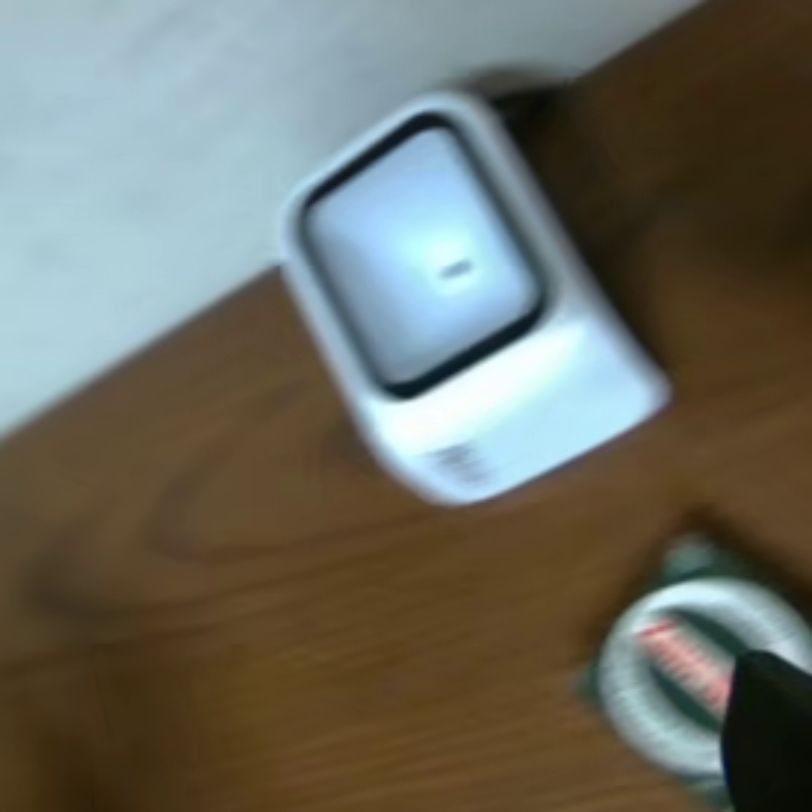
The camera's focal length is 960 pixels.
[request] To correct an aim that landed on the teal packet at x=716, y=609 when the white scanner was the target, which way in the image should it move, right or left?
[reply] left
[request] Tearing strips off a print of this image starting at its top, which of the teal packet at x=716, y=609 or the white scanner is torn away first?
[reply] the white scanner
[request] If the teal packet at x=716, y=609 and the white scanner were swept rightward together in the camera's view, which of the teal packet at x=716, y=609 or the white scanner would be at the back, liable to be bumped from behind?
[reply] the white scanner
